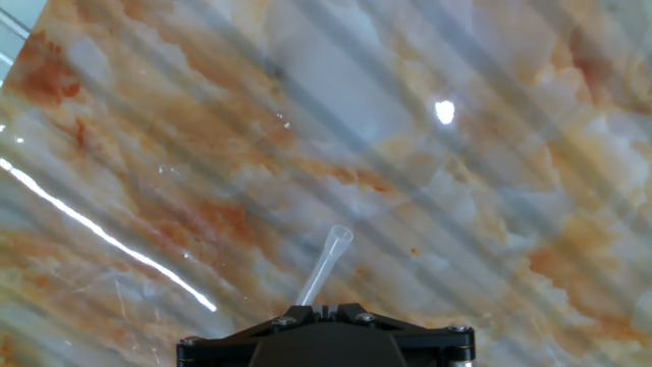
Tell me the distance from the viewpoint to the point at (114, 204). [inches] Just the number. 12.3
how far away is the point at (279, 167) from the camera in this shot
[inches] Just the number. 11.3
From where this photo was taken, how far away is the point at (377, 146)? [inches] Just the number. 10.8
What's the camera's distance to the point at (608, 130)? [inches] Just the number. 10.2
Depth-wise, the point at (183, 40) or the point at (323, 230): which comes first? point at (183, 40)
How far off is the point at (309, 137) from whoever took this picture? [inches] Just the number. 10.9
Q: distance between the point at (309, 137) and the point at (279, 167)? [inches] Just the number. 1.1
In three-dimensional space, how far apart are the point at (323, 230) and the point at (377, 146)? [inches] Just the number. 2.8
